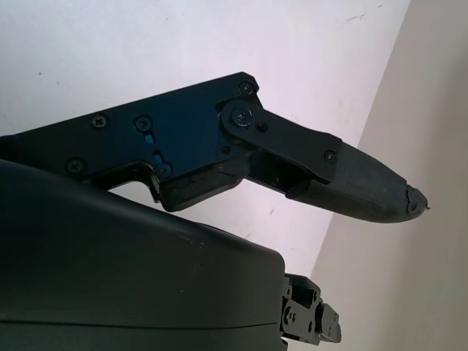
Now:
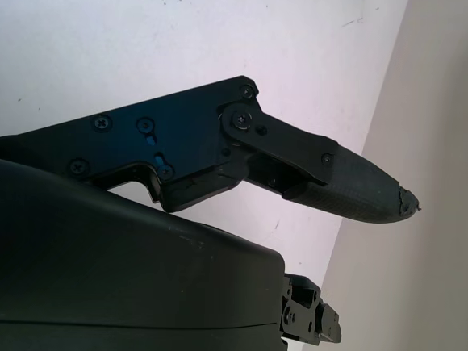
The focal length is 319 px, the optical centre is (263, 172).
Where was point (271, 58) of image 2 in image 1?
[271, 52]
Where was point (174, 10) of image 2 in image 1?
[177, 2]
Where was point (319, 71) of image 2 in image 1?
[319, 66]
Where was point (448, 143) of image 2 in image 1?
[443, 142]
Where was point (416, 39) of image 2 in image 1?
[418, 37]
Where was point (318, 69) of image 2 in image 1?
[317, 65]
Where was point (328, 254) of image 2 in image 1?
[320, 246]
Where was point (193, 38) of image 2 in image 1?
[194, 30]
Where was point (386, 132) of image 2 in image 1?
[382, 129]
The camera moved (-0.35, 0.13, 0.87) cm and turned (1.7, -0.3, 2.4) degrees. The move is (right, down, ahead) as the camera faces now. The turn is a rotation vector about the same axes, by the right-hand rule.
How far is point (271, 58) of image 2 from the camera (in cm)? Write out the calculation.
In image 1: (271, 52)
Lens distortion: small
Corrected for the turn = (271, 52) rotated by (-1.7, 0.3, -2.4) degrees = (268, 62)
Shift in y = 62 − 58 = 4 px, too small to triangulate
Depth ≈ 32.6 cm
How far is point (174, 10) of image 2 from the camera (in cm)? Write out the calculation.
In image 1: (177, 2)
Lens distortion: small
Corrected for the turn = (177, 2) rotated by (-1.7, 0.3, -2.4) degrees = (173, 18)
Shift in y = 18 − 10 = 8 px, too small to triangulate
Depth ≈ 22.5 cm
